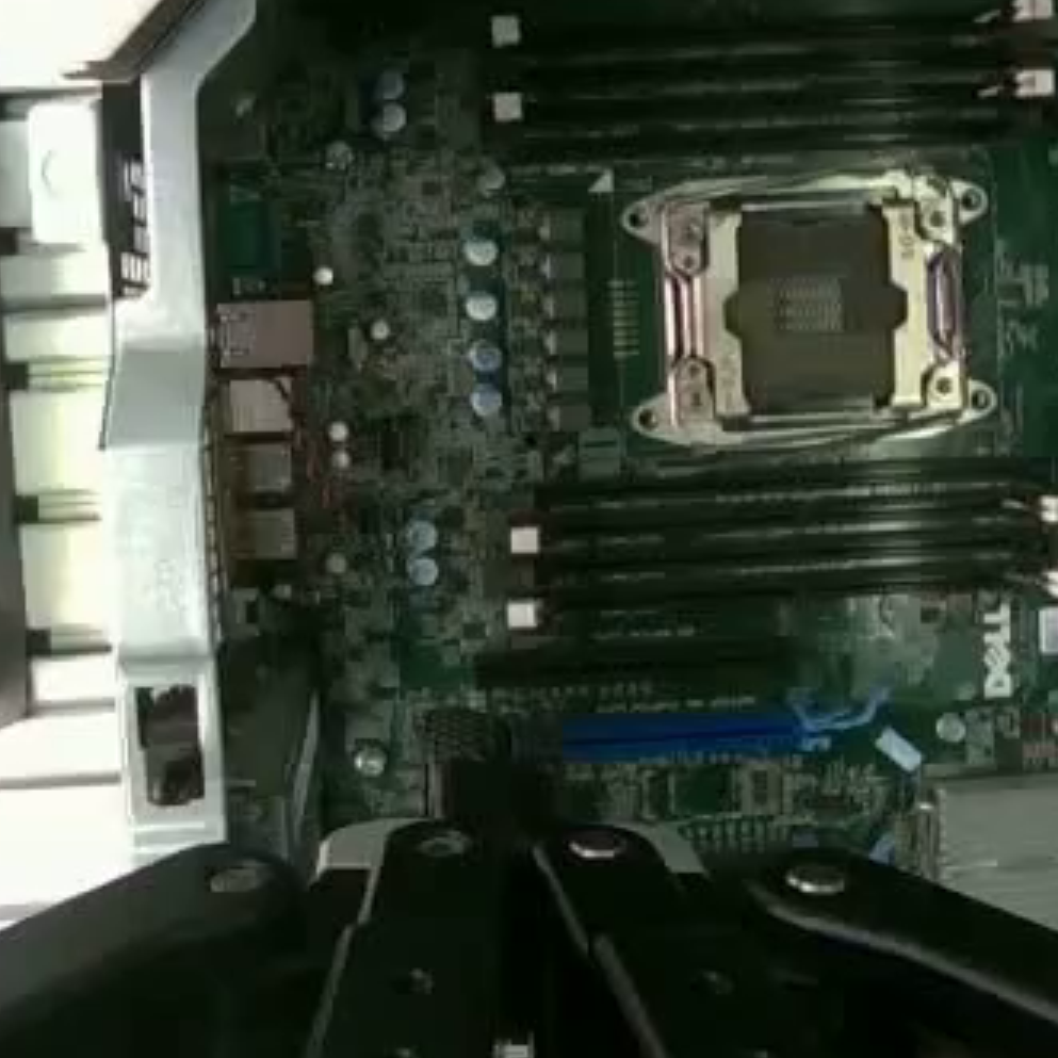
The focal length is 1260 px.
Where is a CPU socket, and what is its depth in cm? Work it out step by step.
Location: (810, 289)
Edges: (662, 313), (963, 303)
Size in pixels = √((963 - 662)² + (313 - 303)²) = 301 px
Physical size ≈ 8.4 cm
Depth = focal length × physical size / size in pixels = 1260 × 8.4 / 301 = 35.2 cm
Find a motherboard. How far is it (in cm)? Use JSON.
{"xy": [762, 394], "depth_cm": 35.1}
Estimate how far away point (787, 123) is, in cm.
34.8
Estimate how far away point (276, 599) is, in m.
0.350
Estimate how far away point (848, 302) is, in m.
0.350
